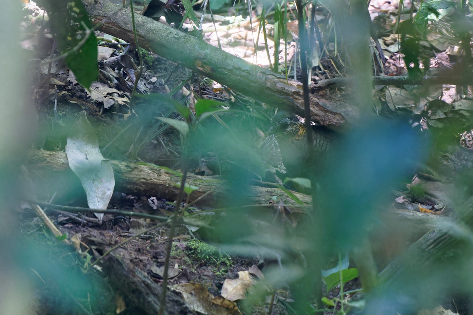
<question>Is point x=112, y=81 in front of the fallen log at pixel x=147, y=180, as seen from the camera?</question>
<answer>No.</answer>
<question>Depth reading at the pale curled leaf at pixel x=90, y=164?</question>
<answer>The camera is 1.07 m from the pale curled leaf at pixel x=90, y=164.</answer>
<question>For this photo, is point x=146, y=144 or point x=107, y=66 closer to the camera?</question>
<answer>Point x=146, y=144, I think.</answer>
<question>depth of point x=199, y=247</question>
<answer>It's about 1.03 m away.</answer>
<question>Find the real distance, not the image one, between the pale curled leaf at pixel x=90, y=164 and point x=107, y=66.</question>
<answer>~0.68 m</answer>
